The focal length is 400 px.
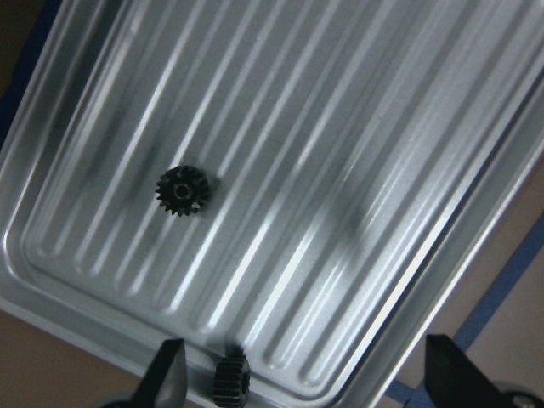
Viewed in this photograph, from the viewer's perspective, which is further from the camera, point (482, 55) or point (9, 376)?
point (9, 376)

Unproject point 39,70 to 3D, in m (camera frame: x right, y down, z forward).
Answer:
(-0.098, -0.056, 0.165)

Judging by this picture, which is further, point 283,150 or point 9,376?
point 9,376

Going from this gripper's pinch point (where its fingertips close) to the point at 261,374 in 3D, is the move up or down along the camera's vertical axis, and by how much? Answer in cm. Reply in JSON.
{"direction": "down", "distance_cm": 2.5}

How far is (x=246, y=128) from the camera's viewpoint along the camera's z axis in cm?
17.3

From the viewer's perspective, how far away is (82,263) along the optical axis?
18.4 centimetres

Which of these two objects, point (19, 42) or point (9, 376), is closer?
point (19, 42)

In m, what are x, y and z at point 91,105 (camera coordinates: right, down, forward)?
(-0.079, -0.043, 0.172)

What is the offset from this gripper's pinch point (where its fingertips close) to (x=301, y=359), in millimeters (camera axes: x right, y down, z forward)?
(2, 18, 31)

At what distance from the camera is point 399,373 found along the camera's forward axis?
193 mm

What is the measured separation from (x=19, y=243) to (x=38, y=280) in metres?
0.02

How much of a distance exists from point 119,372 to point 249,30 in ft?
0.56

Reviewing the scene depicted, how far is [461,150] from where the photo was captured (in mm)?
174

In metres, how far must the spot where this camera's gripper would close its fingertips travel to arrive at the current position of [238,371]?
0.04

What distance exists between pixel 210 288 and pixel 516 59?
0.17 metres

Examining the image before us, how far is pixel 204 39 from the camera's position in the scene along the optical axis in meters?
0.17

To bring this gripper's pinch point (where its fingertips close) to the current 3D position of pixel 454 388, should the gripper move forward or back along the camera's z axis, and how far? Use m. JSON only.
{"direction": "back", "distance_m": 0.038}

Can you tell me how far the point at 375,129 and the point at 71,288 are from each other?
15.8cm

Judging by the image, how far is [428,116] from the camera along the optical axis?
171mm

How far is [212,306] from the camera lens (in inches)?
7.35

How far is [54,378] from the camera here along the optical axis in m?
0.20

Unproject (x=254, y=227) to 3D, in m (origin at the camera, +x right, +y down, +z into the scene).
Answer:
(-0.009, 0.011, 0.180)

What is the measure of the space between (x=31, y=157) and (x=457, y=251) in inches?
7.65

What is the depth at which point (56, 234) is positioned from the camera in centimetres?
18.2

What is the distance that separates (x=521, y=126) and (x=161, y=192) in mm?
158
